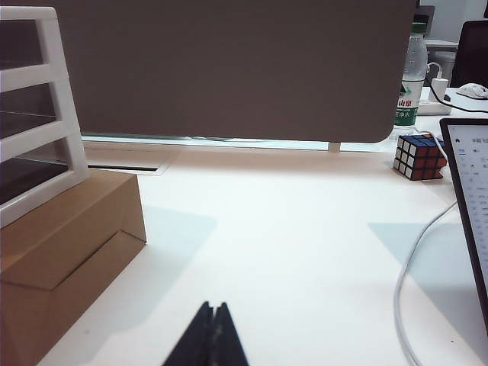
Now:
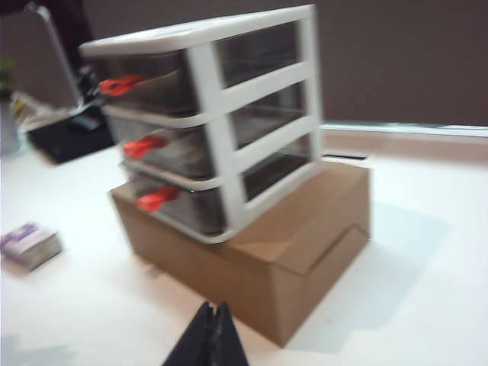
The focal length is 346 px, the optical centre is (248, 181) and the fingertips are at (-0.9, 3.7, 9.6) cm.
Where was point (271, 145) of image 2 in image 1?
[5, 151]
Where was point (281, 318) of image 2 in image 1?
[18, 340]
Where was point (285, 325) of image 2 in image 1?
[26, 348]
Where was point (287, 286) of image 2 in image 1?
[25, 303]
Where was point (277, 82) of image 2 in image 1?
[9, 82]
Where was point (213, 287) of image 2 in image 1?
out of view
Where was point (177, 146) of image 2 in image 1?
out of view
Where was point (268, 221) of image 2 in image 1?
[7, 234]
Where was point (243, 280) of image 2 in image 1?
out of view
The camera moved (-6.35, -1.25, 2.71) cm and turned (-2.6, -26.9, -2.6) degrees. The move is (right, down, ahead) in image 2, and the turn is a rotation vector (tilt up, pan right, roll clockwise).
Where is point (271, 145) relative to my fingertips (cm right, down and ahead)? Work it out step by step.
Match in image 1: (5, 151)
Lens distortion: small
Corrected for the turn = (5, 151) rotated by (2.6, 26.9, 2.6) degrees = (199, 136)
Disparity in x = 199 − 271 = -72 px
Pixels from centre = 199 − 248 = -49 px
Depth = (focal length × move right − pixels from centre × move ahead) / disparity = (346 × (-6.35) − (-49) × 2.71) / (-72) = (-2197.1 − (-132.79)) / (-72) = -2064.31 / (-72) = 28.7 cm
Right of the camera = (x − centre x) × depth / focal length = (271 − 248) × 28.7 / 346 = 1.9 cm
Down from the camera = (y − centre y) × depth / focal length = (145 − 181) × 28.7 / 346 = -3.0 cm
From the fingertips = (right, down, depth) − fingertips = (1.9, -3.0, 28.7) − (-0.9, 3.7, 9.6) = (2.8, -6.7, 19.1) cm
Between the fingers? no
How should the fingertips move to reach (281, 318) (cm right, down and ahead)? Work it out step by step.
Match in image 1: (18, 340)
Lens distortion: small
Corrected for the turn = (18, 340) rotated by (2.6, 26.9, 2.6) degrees = (204, 292)
Disparity in x = 204 − 281 = -77 px
Pixels from centre = 204 − 248 = -44 px
Depth = (focal length × move right − pixels from centre × move ahead) / disparity = (346 × (-6.35) − (-44) × 2.71) / (-77) = (-2197.1 − (-119.24)) / (-77) = -2077.86 / (-77) = 27.0 cm
Right of the camera = (x − centre x) × depth / focal length = (281 − 248) × 27.0 / 346 = 2.6 cm
Down from the camera = (y − centre y) × depth / focal length = (318 − 181) × 27.0 / 346 = 10.7 cm
From the fingertips = (right, down, depth) − fingertips = (2.6, 10.7, 27.0) − (-0.9, 3.7, 9.6) = (3.5, 7.0, 17.4) cm
Between the fingers? no
